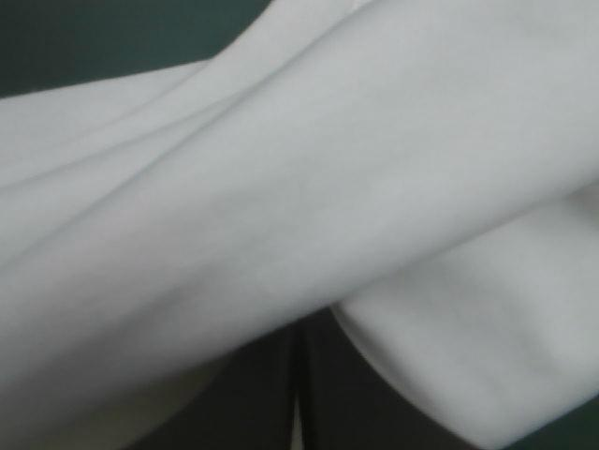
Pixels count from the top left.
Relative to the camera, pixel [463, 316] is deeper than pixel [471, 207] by 20 mm.
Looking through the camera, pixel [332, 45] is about 100 mm away.
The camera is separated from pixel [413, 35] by 101 mm.
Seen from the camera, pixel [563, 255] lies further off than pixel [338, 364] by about 40 mm.
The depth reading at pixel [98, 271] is 91 mm.
